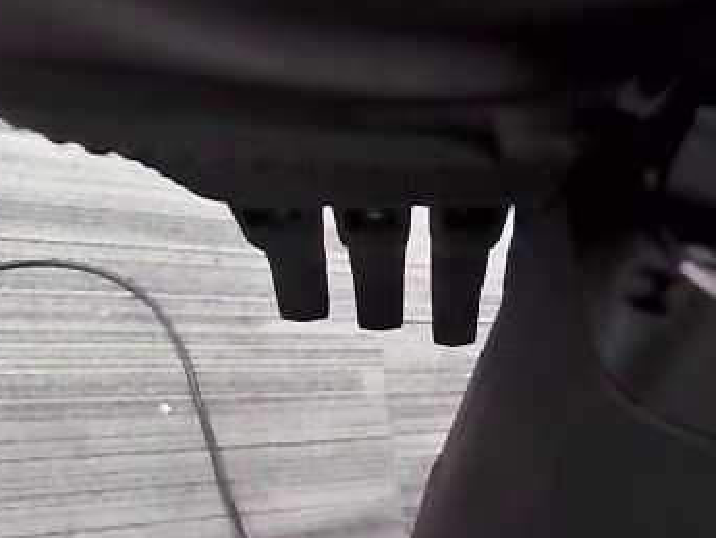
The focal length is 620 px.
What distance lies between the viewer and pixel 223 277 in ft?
2.28

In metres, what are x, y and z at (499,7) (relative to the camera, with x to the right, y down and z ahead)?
(0.010, -0.018, 0.047)

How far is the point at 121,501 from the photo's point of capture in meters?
0.56

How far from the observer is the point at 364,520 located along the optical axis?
1.990 feet

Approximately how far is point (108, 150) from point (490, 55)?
39mm

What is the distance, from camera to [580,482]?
0.187 feet

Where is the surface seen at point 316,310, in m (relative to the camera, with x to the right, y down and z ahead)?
(-0.010, 0.011, 0.159)

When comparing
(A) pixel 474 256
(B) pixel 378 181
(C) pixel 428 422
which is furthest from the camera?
(C) pixel 428 422

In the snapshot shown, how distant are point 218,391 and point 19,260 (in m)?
0.22

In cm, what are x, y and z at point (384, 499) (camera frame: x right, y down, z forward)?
(2.7, 23.7, 62.1)

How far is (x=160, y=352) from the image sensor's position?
63.8 centimetres

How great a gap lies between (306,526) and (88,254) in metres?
0.34

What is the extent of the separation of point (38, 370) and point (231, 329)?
0.570ft

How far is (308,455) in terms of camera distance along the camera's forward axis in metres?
0.62

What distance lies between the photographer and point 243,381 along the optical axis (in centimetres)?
64.6

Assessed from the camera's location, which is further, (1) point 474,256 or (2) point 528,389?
(1) point 474,256

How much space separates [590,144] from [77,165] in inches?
28.64

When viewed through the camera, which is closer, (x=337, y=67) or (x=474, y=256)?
(x=337, y=67)

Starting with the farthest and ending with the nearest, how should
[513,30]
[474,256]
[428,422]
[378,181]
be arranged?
[428,422] → [474,256] → [378,181] → [513,30]

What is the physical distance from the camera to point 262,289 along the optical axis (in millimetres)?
702

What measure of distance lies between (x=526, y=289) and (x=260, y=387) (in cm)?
60.6

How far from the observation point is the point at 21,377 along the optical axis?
59.5 centimetres
